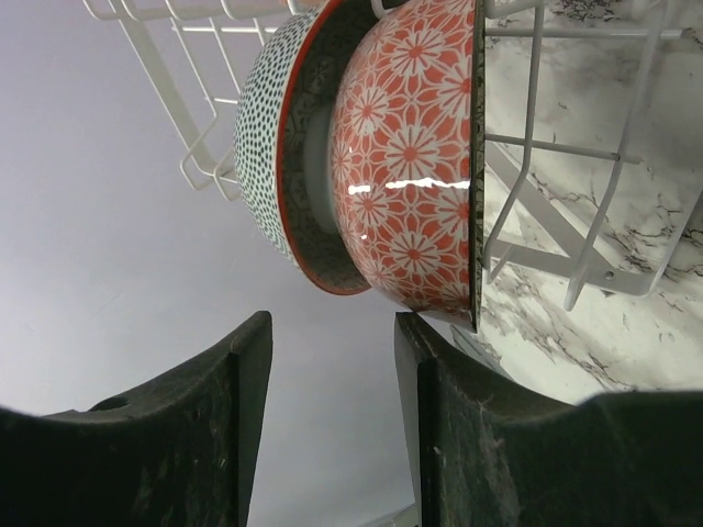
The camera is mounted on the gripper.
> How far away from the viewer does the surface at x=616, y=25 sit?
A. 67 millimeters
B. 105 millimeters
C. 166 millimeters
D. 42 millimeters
C
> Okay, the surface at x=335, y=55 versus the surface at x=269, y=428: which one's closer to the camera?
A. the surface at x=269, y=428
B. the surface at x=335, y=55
B
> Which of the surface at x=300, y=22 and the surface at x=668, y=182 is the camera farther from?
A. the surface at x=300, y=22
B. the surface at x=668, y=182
B
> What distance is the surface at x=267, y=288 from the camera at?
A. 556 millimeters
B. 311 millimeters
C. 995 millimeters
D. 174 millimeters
A
